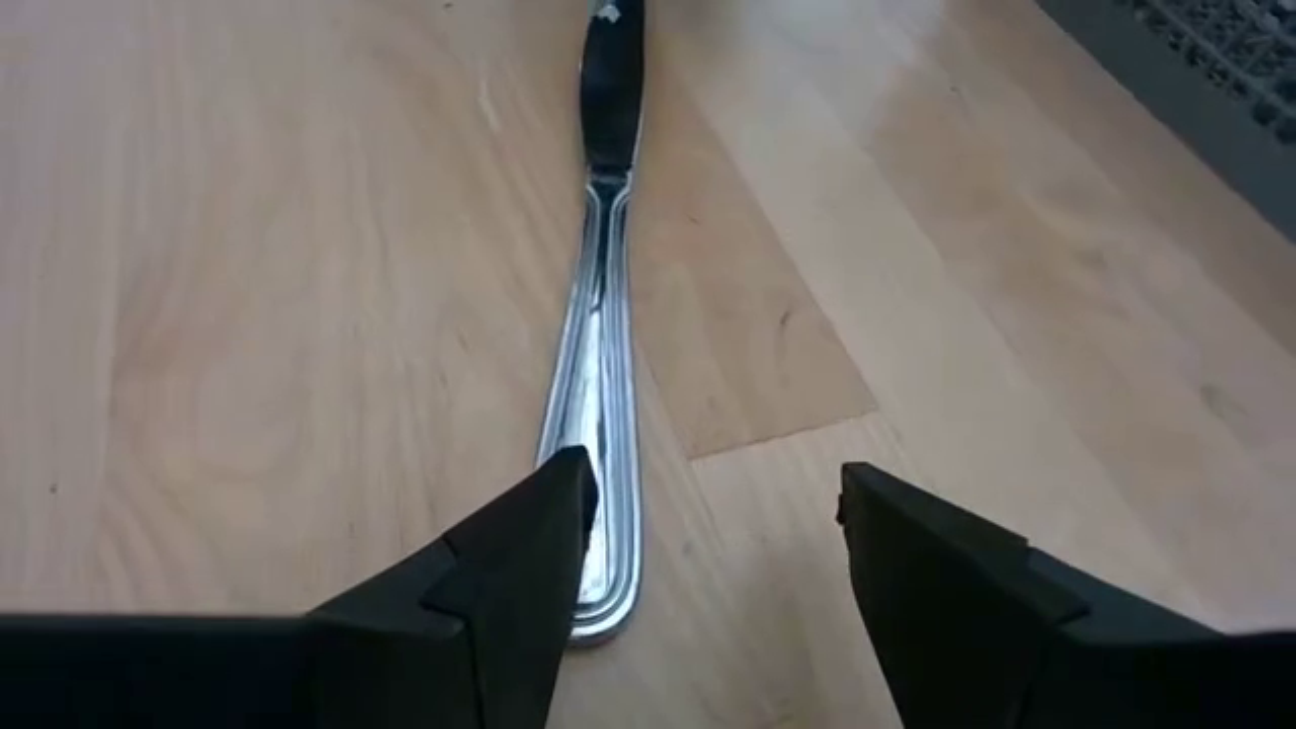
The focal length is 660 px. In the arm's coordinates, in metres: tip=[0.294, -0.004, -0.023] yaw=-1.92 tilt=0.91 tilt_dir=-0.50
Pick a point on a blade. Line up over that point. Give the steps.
Blade: at (618, 73)
Where the gripper would land: (685, 517)
Error right in the image ≈ -0.017 m
Error up in the image ≈ 0.127 m
Image right, in the arm's axes = (cos(yaw), sin(yaw)) = (cos(-1.92), sin(-1.92)) = (-0.342, -0.940)
Image up, in the arm's axes = (-sin(yaw), cos(yaw)) = (0.940, -0.342)
Move = error right × image right + error up × image up = -0.017 × (-0.342, -0.940) + 0.127 × (0.940, -0.342) = (0.125, -0.027) m
Target = tip + move = (0.294, -0.004) + (0.125, -0.027) = (0.419, -0.031) m
Distance to move = √(0.125² + (-0.027)²) = 0.128 m
Lined up already (within 0.02 m)? 0.128 ≥ 0.02, so no
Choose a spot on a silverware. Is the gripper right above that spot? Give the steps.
Silverware: at (592, 393)
Where the gripper would land: (685, 517)
Error right in the image ≈ -0.020 m
Error up in the image ≈ 0.026 m
Image right, in the arm's axes = (cos(yaw), sin(yaw)) = (cos(-1.92), sin(-1.92)) = (-0.342, -0.940)
Image up, in the arm's axes = (-sin(yaw), cos(yaw)) = (0.940, -0.342)
Move = error right × image right + error up × image up = -0.020 × (-0.342, -0.940) + 0.026 × (0.940, -0.342) = (0.031, 0.010) m
Target = tip + move = (0.294, -0.004) + (0.031, 0.010) = (0.325, 0.006) m
Distance to move = √(0.031² + 0.010²) = 0.033 m
Lined up (within 0.02 m)? 0.033 ≥ 0.02, so no
